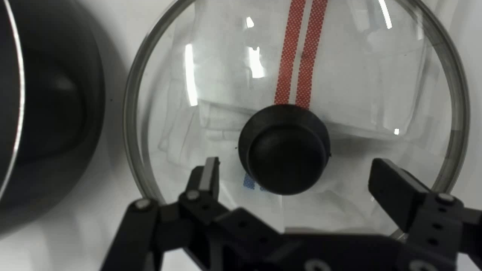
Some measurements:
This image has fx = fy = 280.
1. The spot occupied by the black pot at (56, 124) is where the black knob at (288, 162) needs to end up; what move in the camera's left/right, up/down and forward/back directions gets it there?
left: 14.4 cm, then up: 2.5 cm, then back: 1.5 cm
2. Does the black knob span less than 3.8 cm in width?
no
